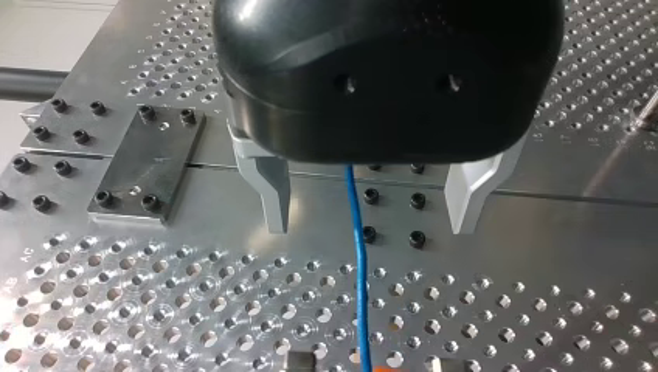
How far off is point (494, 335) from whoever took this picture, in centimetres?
Close to 25.7 centimetres.

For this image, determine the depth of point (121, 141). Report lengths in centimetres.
Looks like 33.6 centimetres.

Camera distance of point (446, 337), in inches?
About 10.1 inches from the camera.

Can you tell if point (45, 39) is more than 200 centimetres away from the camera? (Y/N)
N.

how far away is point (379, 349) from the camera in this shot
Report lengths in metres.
Maybe 0.253 metres.

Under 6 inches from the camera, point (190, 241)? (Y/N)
N.

